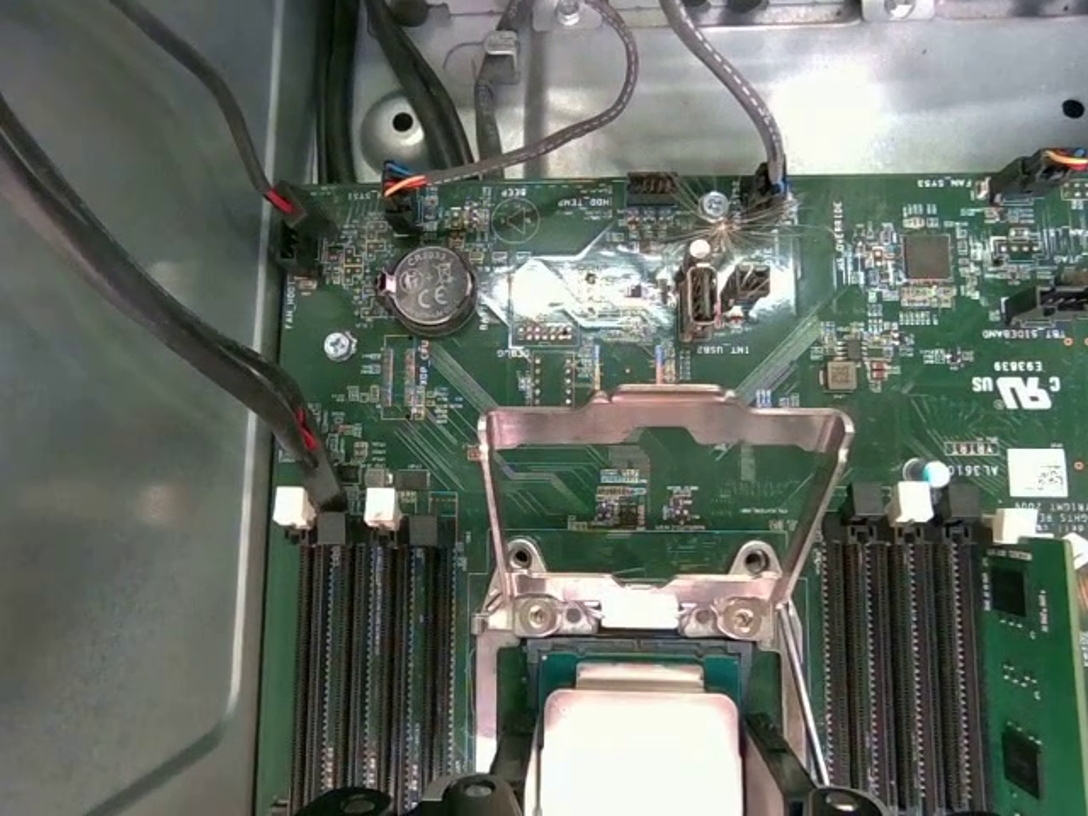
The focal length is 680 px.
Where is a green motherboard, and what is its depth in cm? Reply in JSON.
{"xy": [871, 318], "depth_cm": 16.4}
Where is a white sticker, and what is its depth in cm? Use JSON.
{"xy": [1037, 468], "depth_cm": 15.8}
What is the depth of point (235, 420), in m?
0.157
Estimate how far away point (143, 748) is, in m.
0.123
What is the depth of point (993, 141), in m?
0.182
